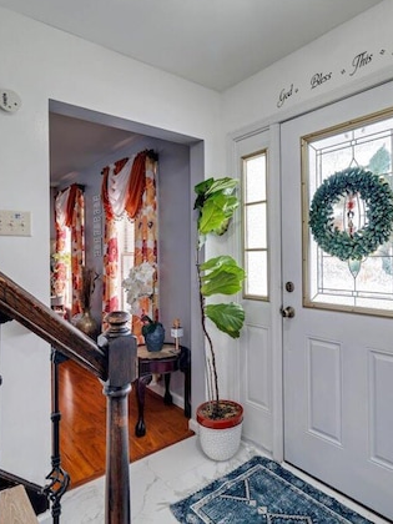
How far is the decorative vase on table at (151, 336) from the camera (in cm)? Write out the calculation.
Edge pixels: (149, 317), (149, 352)
True size ≈ 27.7 cm
Apparent size = 352 - 317 = 35 px
Focal length ≈ 340 px
Distance = focal length * true size / apparent size = 340 * 27.7 / 35 = 269.1 cm
